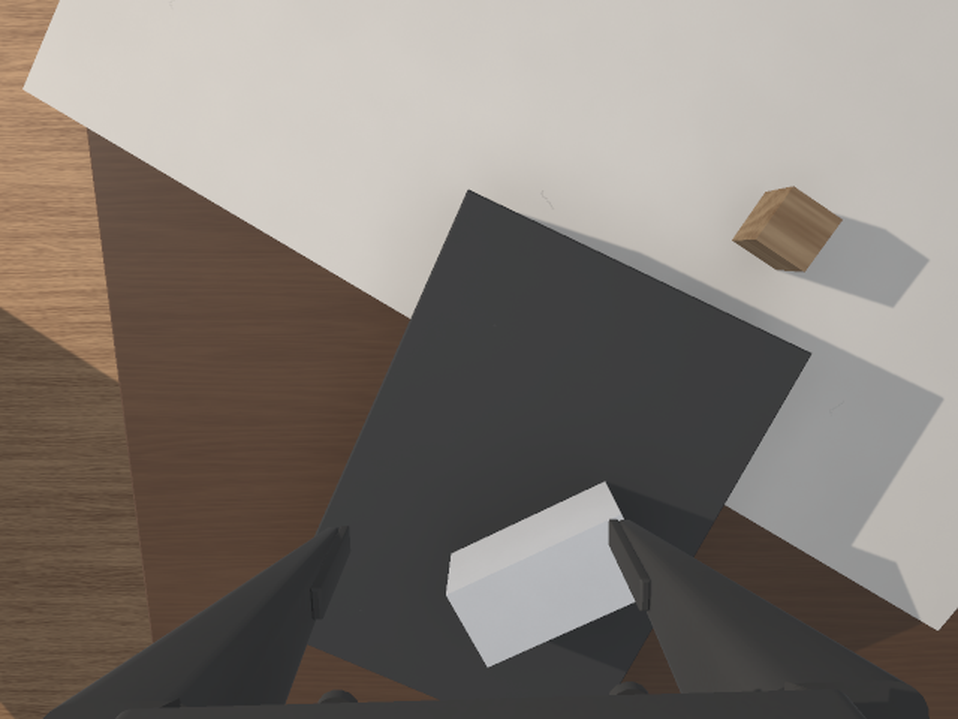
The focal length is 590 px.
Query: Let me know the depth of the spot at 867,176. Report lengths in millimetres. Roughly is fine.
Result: 246 millimeters
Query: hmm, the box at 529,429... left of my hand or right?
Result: right
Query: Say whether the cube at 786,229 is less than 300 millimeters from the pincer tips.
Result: yes
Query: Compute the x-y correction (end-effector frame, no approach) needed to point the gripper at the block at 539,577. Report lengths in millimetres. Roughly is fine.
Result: 22 millimeters to the right; 44 millimeters down
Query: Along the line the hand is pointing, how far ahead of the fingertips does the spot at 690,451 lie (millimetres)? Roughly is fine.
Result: 84 millimeters
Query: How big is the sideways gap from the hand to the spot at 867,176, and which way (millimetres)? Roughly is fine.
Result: 163 millimeters to the right
